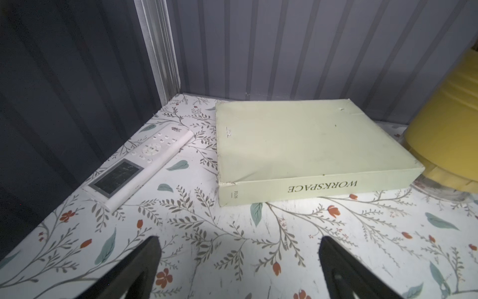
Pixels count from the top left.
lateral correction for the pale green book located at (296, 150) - right: 8 cm
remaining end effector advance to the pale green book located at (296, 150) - 14 cm
